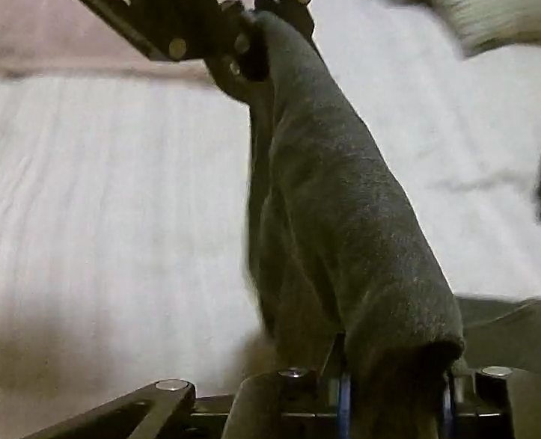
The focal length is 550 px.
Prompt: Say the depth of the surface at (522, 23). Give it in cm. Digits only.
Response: 85.5

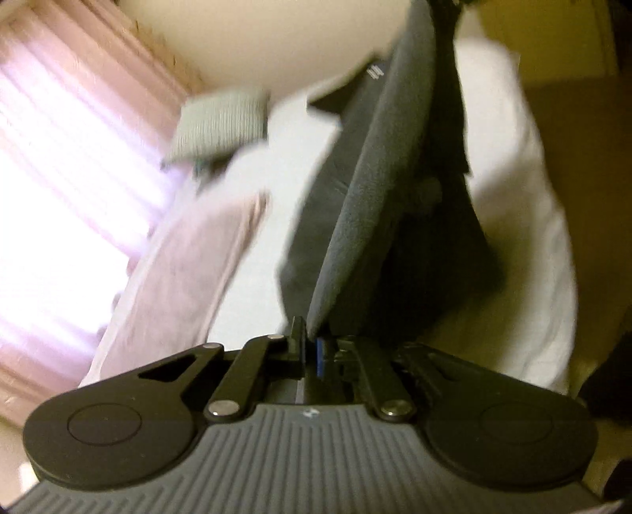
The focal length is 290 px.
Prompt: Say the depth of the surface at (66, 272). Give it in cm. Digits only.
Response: 120.2

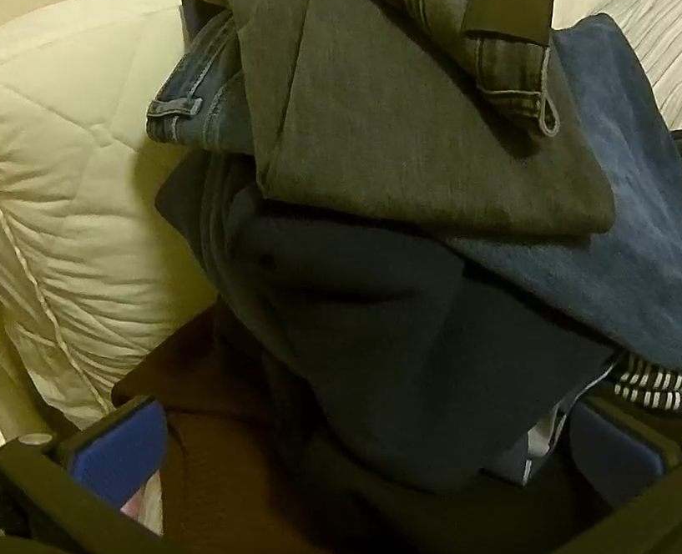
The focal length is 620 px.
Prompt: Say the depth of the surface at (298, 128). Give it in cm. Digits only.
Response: 29.2

